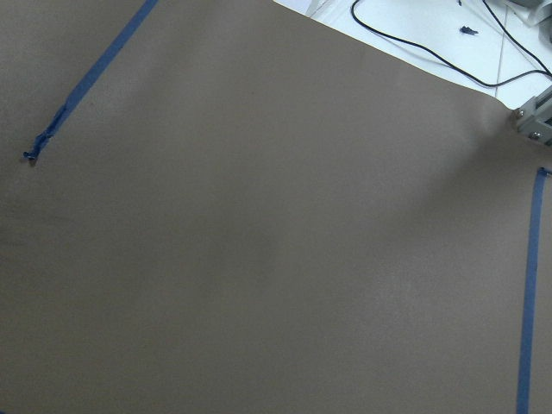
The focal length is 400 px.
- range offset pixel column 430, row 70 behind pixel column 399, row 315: 26.7 cm.
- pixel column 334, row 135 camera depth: 35.2 cm.
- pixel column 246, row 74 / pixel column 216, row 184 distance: 11.4 cm.
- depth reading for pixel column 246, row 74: 35.8 cm.
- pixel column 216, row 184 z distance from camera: 30.9 cm.
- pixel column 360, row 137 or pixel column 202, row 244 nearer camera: Pixel column 202, row 244.
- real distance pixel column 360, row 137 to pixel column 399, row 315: 15.5 cm.
